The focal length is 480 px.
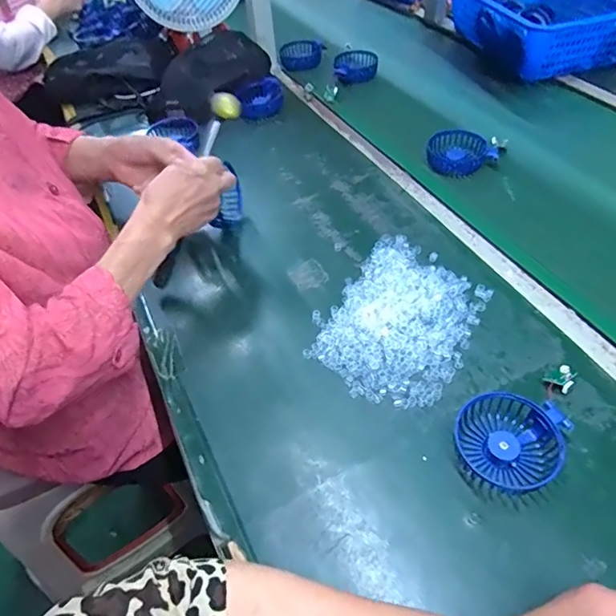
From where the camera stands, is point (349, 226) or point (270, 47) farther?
point (270, 47)

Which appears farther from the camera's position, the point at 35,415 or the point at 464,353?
the point at 464,353

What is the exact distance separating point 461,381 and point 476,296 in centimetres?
11.8

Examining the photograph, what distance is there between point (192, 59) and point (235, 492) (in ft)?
2.59

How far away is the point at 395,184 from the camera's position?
2.307 feet

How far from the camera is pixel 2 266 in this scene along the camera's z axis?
0.45m

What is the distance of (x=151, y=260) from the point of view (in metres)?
0.52

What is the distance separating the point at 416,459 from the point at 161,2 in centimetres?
88.5

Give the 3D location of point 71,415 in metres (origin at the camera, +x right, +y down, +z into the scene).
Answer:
(-0.304, 0.139, 0.620)

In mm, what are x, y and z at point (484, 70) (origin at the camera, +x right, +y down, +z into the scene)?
(349, -468, 951)

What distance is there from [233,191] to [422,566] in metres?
0.53

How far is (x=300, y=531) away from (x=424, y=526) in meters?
0.11

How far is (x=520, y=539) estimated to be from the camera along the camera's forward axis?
404 millimetres

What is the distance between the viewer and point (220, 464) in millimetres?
463

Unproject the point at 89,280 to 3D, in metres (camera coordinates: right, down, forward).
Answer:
(-0.217, -0.027, 0.478)

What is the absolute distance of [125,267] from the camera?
0.50 meters

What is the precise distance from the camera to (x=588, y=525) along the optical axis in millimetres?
405

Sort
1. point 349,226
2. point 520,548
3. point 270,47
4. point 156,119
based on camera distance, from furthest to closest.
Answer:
point 270,47, point 156,119, point 349,226, point 520,548

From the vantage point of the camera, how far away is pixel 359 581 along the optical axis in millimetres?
393

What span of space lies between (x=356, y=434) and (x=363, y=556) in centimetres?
11.0

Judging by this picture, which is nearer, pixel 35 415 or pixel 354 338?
pixel 35 415

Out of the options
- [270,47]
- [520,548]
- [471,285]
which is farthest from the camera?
[270,47]

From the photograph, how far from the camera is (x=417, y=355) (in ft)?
1.69
